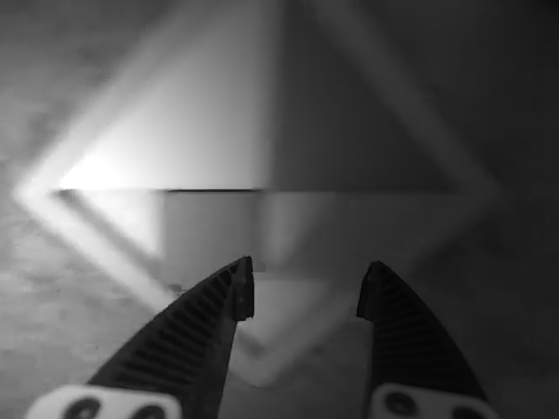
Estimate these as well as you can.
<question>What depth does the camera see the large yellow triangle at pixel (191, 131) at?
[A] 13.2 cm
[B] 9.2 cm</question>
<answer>[A]</answer>
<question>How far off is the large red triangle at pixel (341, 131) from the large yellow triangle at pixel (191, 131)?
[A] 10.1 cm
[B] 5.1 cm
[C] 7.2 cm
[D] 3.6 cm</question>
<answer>[B]</answer>
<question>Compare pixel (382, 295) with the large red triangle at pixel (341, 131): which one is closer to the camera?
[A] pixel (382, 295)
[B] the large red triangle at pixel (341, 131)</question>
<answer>[A]</answer>
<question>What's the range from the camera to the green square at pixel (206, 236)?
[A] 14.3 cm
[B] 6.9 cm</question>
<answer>[A]</answer>
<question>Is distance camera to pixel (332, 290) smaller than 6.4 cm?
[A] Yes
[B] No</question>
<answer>[B]</answer>
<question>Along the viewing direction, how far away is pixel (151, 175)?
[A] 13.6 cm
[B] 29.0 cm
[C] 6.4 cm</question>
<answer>[A]</answer>
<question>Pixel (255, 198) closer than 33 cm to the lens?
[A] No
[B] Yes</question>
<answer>[B]</answer>
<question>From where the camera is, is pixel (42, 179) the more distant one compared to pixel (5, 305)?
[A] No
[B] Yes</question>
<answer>[A]</answer>
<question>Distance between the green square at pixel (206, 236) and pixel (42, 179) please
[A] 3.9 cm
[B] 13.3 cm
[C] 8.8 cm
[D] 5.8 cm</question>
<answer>[D]</answer>
